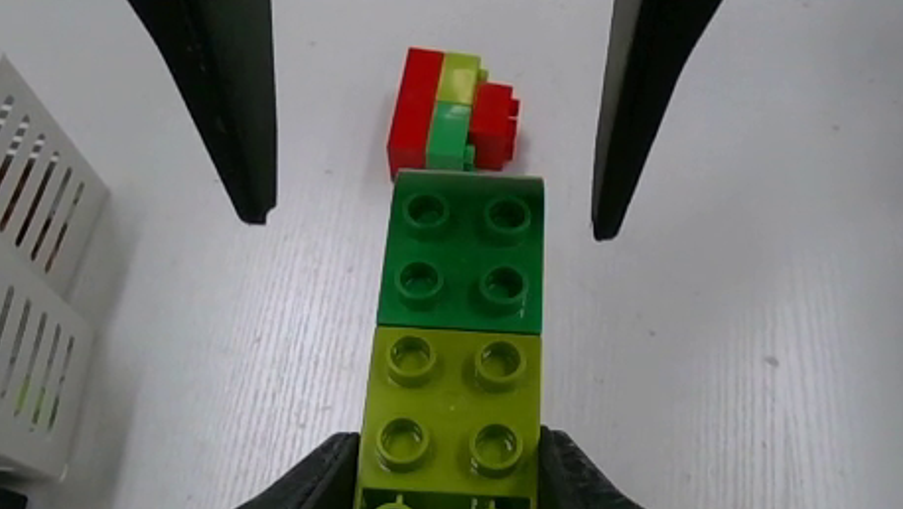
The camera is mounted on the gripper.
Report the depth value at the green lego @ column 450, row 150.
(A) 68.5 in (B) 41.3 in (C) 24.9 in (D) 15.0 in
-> D
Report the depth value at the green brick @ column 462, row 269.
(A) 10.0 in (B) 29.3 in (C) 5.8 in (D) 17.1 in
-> C
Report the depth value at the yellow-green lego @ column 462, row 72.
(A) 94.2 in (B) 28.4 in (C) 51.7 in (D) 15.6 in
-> D
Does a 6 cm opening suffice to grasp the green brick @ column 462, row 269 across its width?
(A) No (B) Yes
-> B
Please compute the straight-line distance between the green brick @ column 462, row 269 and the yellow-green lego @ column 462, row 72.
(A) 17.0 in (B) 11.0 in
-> B
